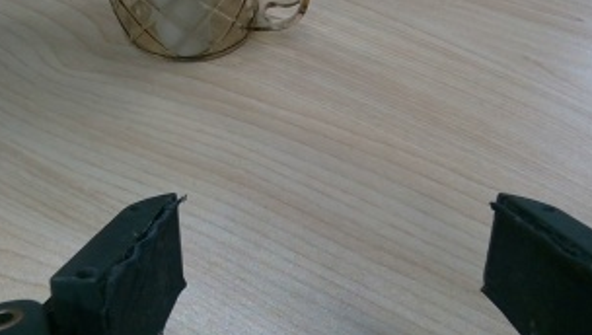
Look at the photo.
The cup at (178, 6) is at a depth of 19 centimetres.
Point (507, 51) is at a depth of 23 centimetres.
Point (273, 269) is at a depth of 14 centimetres.
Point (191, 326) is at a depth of 13 centimetres.
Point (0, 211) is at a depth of 15 centimetres.
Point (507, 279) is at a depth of 9 centimetres.
